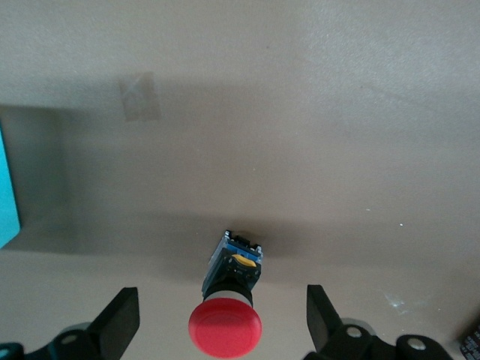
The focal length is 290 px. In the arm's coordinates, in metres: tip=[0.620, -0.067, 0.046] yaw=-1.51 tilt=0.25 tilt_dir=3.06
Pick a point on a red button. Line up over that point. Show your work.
Red button: pixel (226, 326)
Going straight down, the gripper lands at: (224, 293)
Gap right in the picture ~ 0.003 m
Gap up in the picture ~ -0.005 m
Picture right, in the arm's axes = (cos(yaw), sin(yaw)) = (cos(-1.51), sin(-1.51)) = (0.061, -0.998)
Picture up, in the arm's axes = (-sin(yaw), cos(yaw)) = (0.998, 0.061)
Move = gap right * picture right + gap up * picture up = 0.003 * (0.061, -0.998) + (-0.005) * (0.998, 0.061) = (-0.005, -0.003) m
New position = tip + move = (0.620, -0.067) + (-0.005, -0.003) = (0.615, -0.070) m
Length of the move = sqrt((-0.005)**2 + (-0.003)**2) = 0.006 m
Already lined up (within 0.02 m)? 0.006 < 0.02, so yes
